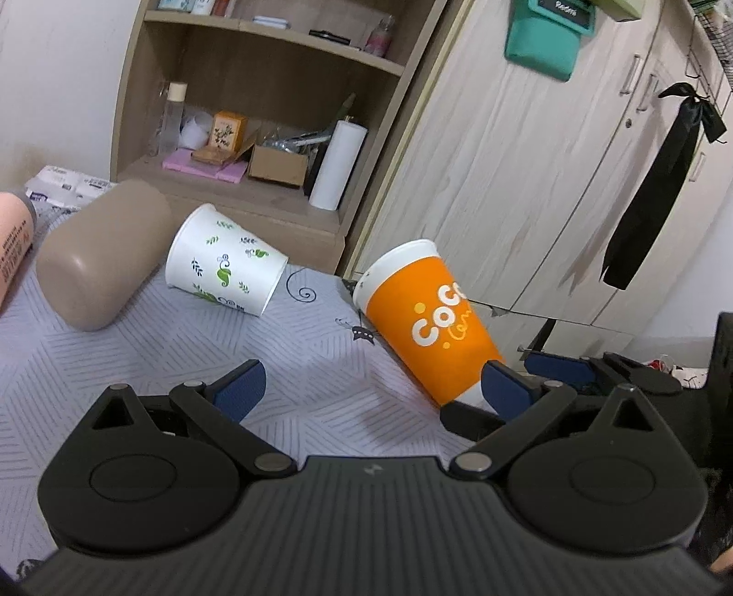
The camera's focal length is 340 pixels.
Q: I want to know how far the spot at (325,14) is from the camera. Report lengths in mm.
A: 600
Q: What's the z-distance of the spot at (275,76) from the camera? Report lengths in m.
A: 0.674
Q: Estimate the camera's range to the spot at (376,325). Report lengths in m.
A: 0.287
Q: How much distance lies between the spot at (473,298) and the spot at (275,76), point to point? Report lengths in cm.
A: 68.1
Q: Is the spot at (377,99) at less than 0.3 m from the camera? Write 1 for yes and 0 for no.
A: 0
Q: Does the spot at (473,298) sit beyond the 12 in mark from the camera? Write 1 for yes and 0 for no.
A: 1
